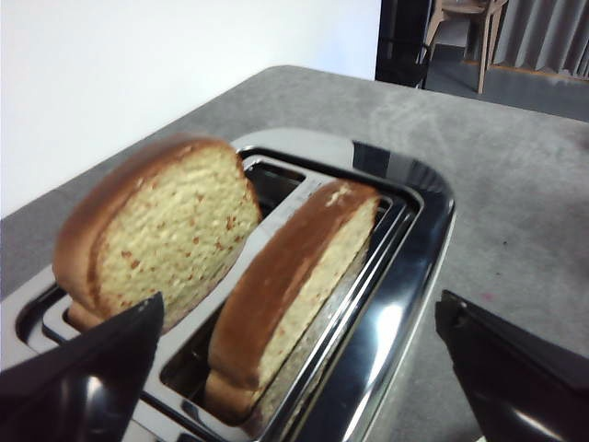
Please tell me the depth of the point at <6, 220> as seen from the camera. 52.0 centimetres
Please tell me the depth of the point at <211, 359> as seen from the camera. 13.6 centimetres
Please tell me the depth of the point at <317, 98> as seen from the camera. 78.2 centimetres
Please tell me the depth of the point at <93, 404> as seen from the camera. 9.4 centimetres
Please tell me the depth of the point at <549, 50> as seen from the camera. 278.1 centimetres
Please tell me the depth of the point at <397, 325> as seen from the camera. 16.8 centimetres
